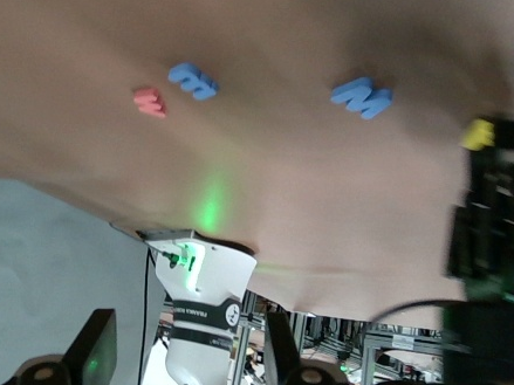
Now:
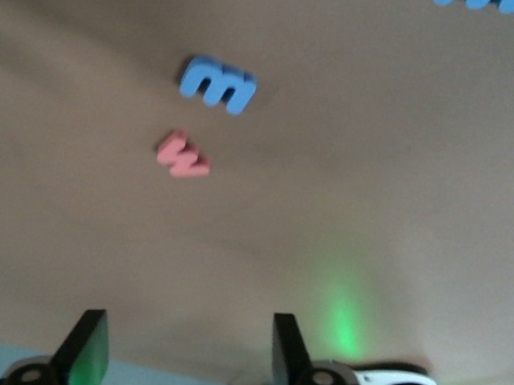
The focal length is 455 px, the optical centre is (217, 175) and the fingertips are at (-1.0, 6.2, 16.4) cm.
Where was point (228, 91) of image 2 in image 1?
[198, 88]
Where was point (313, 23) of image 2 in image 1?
[263, 79]
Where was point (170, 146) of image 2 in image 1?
[145, 97]
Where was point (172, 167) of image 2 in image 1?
[141, 106]
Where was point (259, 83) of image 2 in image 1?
[218, 92]
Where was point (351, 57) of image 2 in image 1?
[278, 101]
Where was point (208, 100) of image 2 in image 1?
[184, 87]
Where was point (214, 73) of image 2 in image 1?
[194, 77]
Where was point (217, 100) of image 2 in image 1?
[189, 89]
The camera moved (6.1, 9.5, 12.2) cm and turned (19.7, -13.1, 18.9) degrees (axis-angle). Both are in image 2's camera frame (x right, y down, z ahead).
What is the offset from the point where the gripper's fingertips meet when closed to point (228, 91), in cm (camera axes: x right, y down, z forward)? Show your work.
Same point in image 1: (198, 88)
Lens distortion: small
Without the rotation = (198, 88) rotated by (-19.7, 13.1, -18.9) degrees = (300, 237)
Disparity in y = 237 - 91 = 146 px
Pixels from centre = 237 - 175 = 62 px
Depth = (focal length · move down - pixels from centre · move ahead) / disparity = (455 · 9.5 - 62 · 12.2) / 146 = (4322.5 - 756.4) / 146 = 3566.1 / 146 = 24.4 cm
Right of the camera = (x - centre x) · depth / focal length = (228 - 217) · 24.4 / 455 = 0.6 cm
Down from the camera = (y - centre y) · depth / focal length = (91 - 175) · 24.4 / 455 = -4.5 cm
Offset = (right, down, depth) - fingertips = (0.6, -4.5, 24.4) - (-1.0, 6.2, 16.4) = (1.6, -10.7, 8.0) cm
Between the fingers? no
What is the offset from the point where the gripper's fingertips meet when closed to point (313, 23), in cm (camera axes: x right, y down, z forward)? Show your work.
Same point in image 1: (263, 79)
Lens distortion: small
Without the rotation = (263, 79) rotated by (-19.7, 13.1, -18.9) degrees = (361, 207)
Disparity in y = 207 - 23 = 184 px
Pixels from centre = 207 - 175 = 32 px
Depth = (focal length · move down - pixels from centre · move ahead) / disparity = (455 · 9.5 - 32 · 12.2) / 184 = (4322.5 - 390.4) / 184 = 3932.1 / 184 = 21.4 cm
Right of the camera = (x - centre x) · depth / focal length = (313 - 217) · 21.4 / 455 = 4.5 cm
Down from the camera = (y - centre y) · depth / focal length = (23 - 175) · 21.4 / 455 = -7.1 cm
Offset = (right, down, depth) - fingertips = (4.5, -7.1, 21.4) - (-1.0, 6.2, 16.4) = (5.5, -13.3, 5.0) cm
Between the fingers? no
